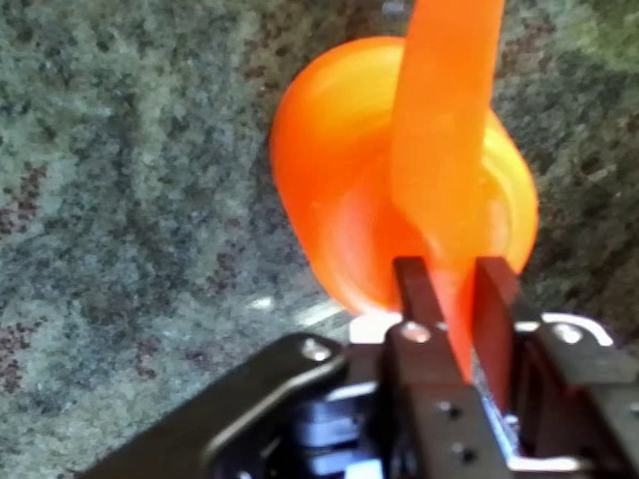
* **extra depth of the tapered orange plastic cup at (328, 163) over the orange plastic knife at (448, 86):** 0.029 metres
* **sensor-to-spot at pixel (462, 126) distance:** 0.149 metres
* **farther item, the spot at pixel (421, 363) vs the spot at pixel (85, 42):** the spot at pixel (85, 42)
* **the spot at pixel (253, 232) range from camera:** 0.256 metres
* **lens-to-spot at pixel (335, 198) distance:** 0.166 metres
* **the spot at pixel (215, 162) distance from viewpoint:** 0.247 metres
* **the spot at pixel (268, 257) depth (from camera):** 0.260 metres
